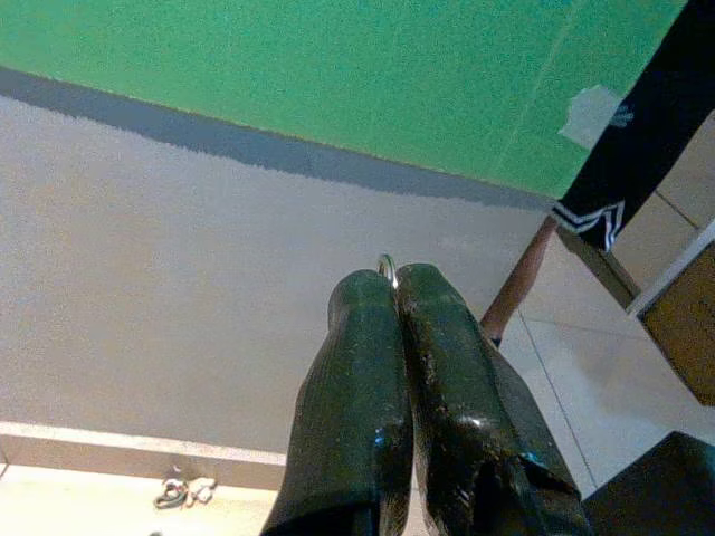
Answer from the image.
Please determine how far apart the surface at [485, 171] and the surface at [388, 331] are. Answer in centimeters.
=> I'd say 33.0 cm.
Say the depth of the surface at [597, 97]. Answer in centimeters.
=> Around 33.6 cm.
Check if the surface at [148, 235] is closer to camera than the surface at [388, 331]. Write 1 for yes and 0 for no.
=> 0
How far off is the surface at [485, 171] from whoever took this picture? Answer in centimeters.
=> Somewhere near 37.4 cm.
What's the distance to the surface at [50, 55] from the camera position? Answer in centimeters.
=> The surface at [50, 55] sits about 32.2 cm away.
